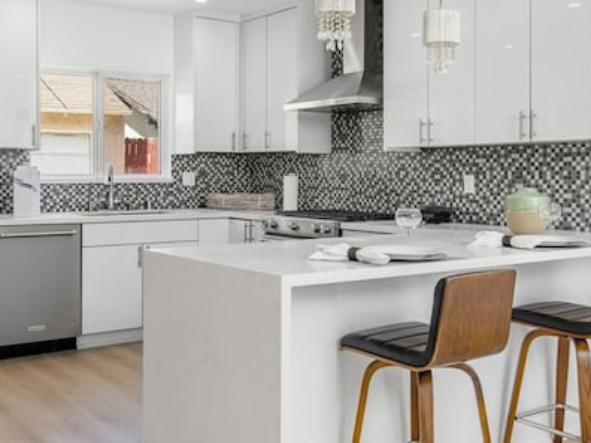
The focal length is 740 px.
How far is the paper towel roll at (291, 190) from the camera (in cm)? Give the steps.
Opposite edges: (291, 173), (290, 211)
Actual size: about 30.0 cm
Apparent size = sqrt((291 - 290)^2 + (211 - 173)^2) = 38 px
Distance = focal length * actual size / apparent size = 740 * 30.0 / 38 = 584.2 cm
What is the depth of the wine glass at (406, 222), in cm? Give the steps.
Opposite edges: (408, 207), (408, 238)
Actual size: about 12.6 cm
Apparent size = 238 - 207 = 31 px
Distance = focal length * actual size / apparent size = 740 * 12.6 / 31 = 300.8 cm
